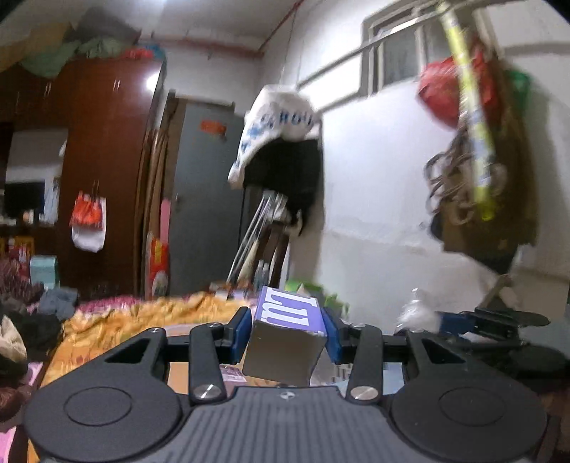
Camera-to-purple carton @ (289, 335) range (cm)? Roughly is fine.
Answer: About 12 centimetres from the camera.
As seen in the photo, which lies farther from the camera: the surface at (103, 343) or the orange blanket @ (143, 321)?
Answer: The orange blanket @ (143, 321) is the more distant one.
Measure how far the grey door @ (207, 199) and the white-and-black garment @ (281, 156) are from each other. Answer in cm. Roughly is fine.
Answer: That's roughly 147 centimetres.
Find out if the white-and-black garment @ (281, 156) is farther than 55 centimetres from the camera
(Y/N)
Answer: Y.
Camera distance of the surface at (172, 103) (cm)? Roughly is fine.
Answer: Roughly 234 centimetres from the viewpoint.
